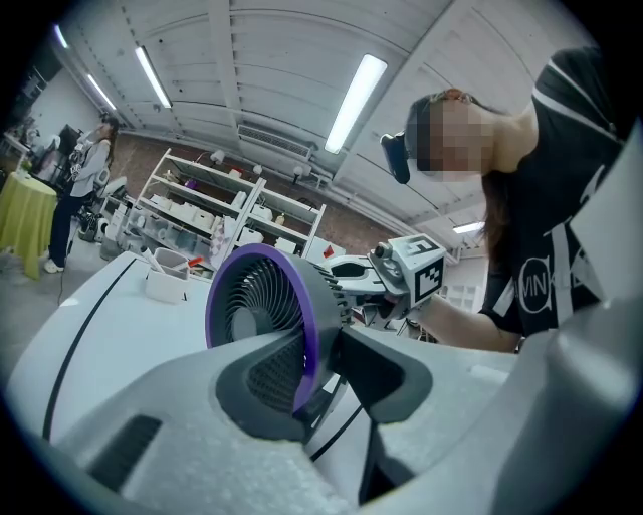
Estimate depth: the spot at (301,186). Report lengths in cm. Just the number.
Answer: 284.5
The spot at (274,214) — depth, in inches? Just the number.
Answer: 102.5
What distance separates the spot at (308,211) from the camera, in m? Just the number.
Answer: 2.218
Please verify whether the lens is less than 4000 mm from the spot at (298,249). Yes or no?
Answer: Yes
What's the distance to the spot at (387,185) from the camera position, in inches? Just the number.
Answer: 98.7
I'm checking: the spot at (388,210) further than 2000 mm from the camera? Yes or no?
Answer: Yes
